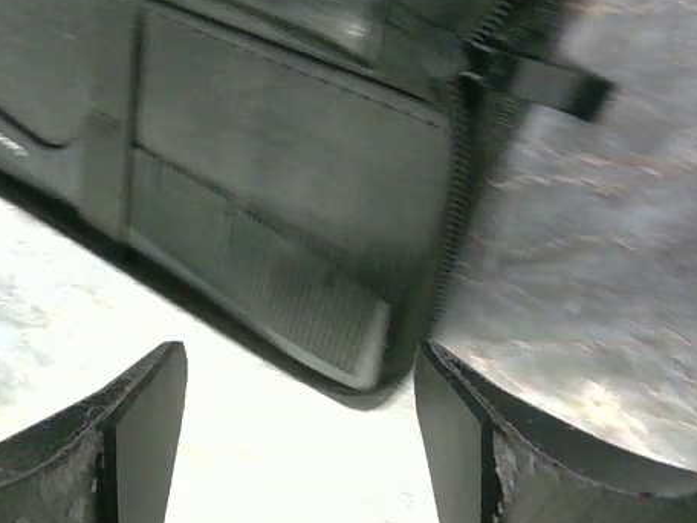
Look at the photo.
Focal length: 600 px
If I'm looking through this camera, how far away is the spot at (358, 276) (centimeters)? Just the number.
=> 15.9
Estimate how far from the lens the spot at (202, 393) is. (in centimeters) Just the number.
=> 21.5
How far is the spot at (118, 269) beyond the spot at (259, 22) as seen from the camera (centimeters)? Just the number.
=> 5.0
